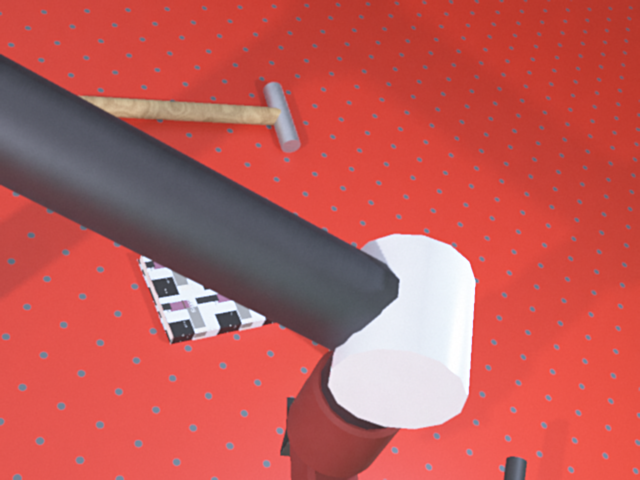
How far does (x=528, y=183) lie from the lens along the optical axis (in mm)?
1438

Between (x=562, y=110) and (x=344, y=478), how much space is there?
109.6 centimetres

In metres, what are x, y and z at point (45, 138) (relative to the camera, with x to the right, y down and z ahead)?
(-0.138, -0.051, 0.468)

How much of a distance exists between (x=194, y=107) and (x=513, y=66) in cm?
64.2

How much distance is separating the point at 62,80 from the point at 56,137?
31.36 inches

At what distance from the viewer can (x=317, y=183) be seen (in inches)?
50.18

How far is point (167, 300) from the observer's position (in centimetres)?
105.2

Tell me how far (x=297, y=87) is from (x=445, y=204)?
0.280 m

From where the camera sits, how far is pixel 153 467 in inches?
37.14

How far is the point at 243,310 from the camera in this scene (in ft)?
3.547

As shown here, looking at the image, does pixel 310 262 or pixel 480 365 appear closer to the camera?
pixel 310 262

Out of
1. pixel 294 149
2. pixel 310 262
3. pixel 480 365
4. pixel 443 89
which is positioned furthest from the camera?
pixel 443 89

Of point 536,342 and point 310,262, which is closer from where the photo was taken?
point 310,262

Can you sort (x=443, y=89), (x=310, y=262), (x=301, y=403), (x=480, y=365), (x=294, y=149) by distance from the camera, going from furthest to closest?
(x=443, y=89) → (x=294, y=149) → (x=480, y=365) → (x=301, y=403) → (x=310, y=262)

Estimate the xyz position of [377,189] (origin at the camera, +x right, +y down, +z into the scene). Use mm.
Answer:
(81, -71, 1310)

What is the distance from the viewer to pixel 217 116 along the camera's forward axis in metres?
1.258

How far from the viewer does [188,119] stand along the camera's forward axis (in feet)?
4.089

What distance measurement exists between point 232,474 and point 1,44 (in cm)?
65.0

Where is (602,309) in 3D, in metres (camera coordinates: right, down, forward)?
(0.401, 0.099, 1.323)

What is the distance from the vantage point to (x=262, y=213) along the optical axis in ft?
1.682

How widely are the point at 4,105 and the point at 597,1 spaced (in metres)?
1.633

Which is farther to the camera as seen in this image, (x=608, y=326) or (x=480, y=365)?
(x=608, y=326)

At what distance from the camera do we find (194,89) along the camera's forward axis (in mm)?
1302
